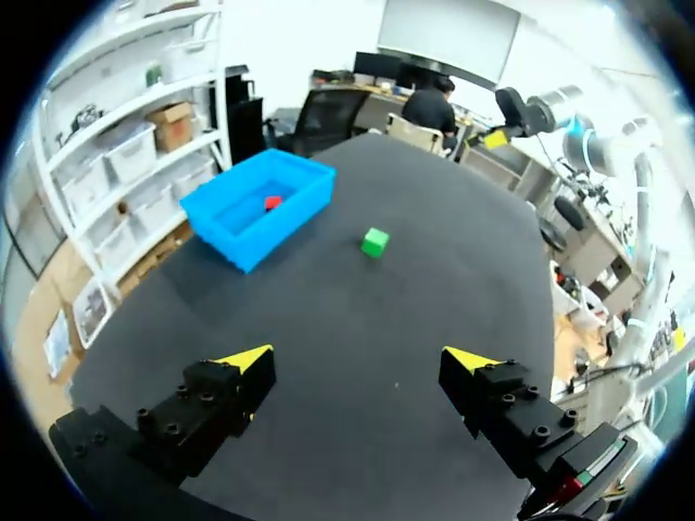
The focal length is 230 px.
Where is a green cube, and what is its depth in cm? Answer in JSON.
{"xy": [375, 243], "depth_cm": 34.1}
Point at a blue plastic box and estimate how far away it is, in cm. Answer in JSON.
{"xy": [225, 211], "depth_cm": 36.7}
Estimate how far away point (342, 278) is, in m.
0.323
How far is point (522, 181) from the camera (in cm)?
207.2
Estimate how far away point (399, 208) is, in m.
0.458
